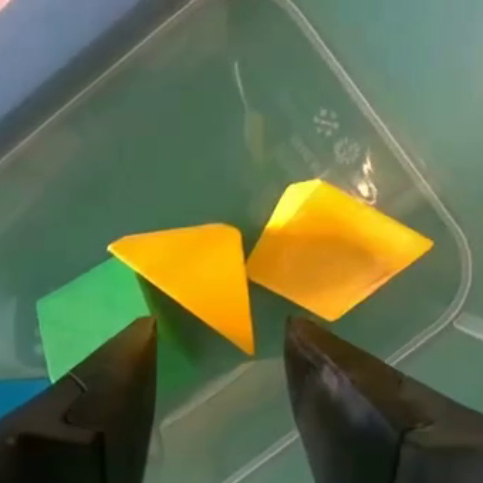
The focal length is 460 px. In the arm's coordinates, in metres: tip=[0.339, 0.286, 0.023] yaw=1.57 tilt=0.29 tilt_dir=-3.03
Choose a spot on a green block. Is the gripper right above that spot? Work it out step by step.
Green block: pixel (87, 320)
Where the gripper would land: (225, 336)
Offset right in the image ≈ -0.035 m
Offset up in the image ≈ 0.002 m
Image right, in the arm's axes = (cos(yaw), sin(yaw)) = (cos(1.57), sin(1.57)) = (0.001, 1.000)
Image up, in the arm's axes = (-sin(yaw), cos(yaw)) = (-1.000, 0.001)
Move = offset right * image right + offset up * image up = -0.035 * (0.001, 1.000) + 0.002 * (-1.000, 0.001) = (-0.002, -0.035) m
New position = tip + move = (0.339, 0.286) + (-0.002, -0.035) = (0.337, 0.251) m
Length of the move = sqrt((-0.002)^2 + (-0.035)^2) = 0.035 m
Lined up (within 0.02 m)? 0.035 >= 0.02, so no
